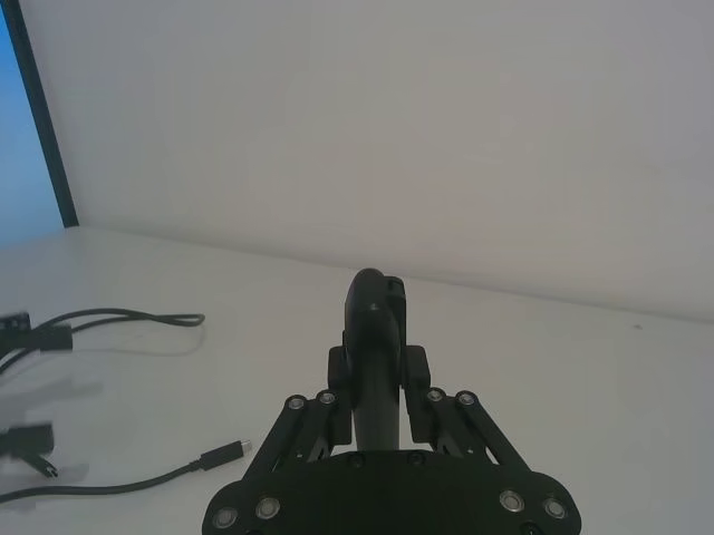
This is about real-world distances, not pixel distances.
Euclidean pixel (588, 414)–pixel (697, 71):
350 millimeters.
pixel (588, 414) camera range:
366 millimeters.
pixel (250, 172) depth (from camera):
627 millimeters.
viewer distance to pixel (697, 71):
426 millimeters.
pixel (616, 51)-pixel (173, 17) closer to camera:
Pixel (616, 51).
